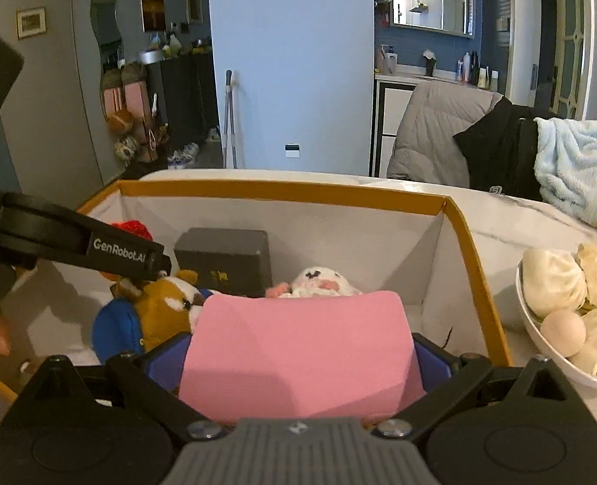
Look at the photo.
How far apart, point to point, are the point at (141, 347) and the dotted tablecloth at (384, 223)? I can't find the dotted tablecloth in this picture.
What's the camera depth reading for the brown plush toy at (167, 304)? Roughly 16.5 centimeters.
